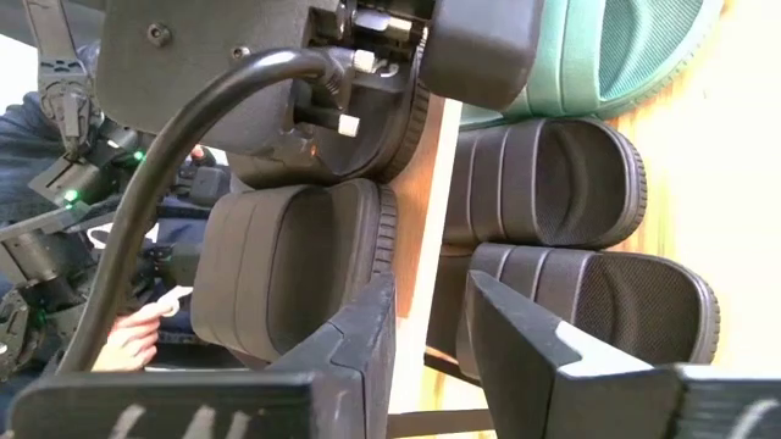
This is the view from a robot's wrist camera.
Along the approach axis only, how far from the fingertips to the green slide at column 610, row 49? 19.6 centimetres along the approach axis.
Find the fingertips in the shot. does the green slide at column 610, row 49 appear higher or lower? The green slide at column 610, row 49 is higher in the shot.
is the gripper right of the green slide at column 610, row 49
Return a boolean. False
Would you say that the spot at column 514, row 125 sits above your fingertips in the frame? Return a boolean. True.
